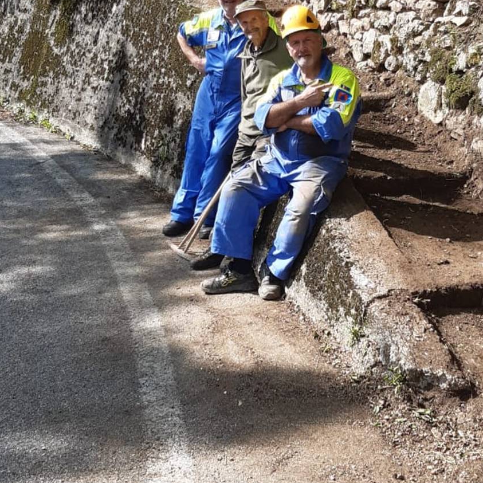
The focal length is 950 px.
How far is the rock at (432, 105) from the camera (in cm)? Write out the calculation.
Opposite edges: (427, 79), (436, 125)
Actual size: about 38.8 cm
Size in the image = sqrt((436 - 427)^2 + (125 - 79)^2) = 47 px
Depth = focal length * actual size / size in the image = 950 * 38.8 / 47 = 784.3 cm
